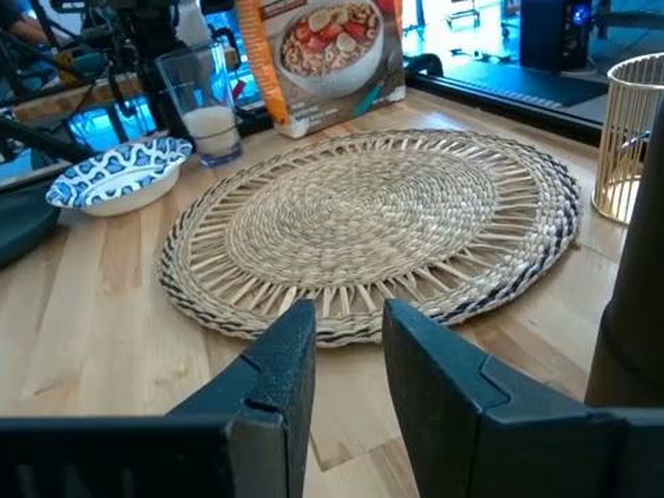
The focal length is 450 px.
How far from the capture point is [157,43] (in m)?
0.560

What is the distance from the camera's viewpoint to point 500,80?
2.778m

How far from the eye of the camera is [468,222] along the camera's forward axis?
14.42 inches

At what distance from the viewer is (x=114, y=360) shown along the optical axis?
30.5 cm

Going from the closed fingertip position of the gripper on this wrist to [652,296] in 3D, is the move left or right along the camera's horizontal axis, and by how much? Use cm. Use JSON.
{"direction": "right", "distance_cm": 9.4}

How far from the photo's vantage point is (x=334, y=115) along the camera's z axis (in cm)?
63.8

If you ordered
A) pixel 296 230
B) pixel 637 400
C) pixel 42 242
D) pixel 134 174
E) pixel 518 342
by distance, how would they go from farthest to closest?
1. pixel 134 174
2. pixel 42 242
3. pixel 296 230
4. pixel 518 342
5. pixel 637 400

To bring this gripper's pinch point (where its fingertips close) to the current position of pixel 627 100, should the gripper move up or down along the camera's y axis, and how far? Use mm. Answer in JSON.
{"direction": "up", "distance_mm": 119}

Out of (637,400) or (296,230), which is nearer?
(637,400)

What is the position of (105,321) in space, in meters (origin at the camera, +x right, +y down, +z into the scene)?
(-0.182, 0.058, 0.348)

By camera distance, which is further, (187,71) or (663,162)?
(187,71)

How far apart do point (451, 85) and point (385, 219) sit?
336mm

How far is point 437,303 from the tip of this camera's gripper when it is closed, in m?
0.191

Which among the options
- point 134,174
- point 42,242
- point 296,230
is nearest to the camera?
point 296,230

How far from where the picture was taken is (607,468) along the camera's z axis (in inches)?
1.52

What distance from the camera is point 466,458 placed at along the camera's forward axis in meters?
0.065

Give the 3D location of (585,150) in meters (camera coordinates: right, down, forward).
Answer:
(0.243, -0.095, 0.437)

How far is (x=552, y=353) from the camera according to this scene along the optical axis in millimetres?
249

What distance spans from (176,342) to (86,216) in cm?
32.8

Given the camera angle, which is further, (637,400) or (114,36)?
(114,36)

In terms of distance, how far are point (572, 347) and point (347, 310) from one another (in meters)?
0.133

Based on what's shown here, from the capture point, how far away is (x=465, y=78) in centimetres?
297.0

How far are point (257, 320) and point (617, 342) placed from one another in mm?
213

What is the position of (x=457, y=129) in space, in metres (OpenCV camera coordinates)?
(0.149, -0.143, 0.540)

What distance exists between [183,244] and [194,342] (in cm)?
13.9

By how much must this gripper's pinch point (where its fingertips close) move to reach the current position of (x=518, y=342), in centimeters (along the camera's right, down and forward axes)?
(10.1, 3.5, 15.0)

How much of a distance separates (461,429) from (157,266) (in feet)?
1.269
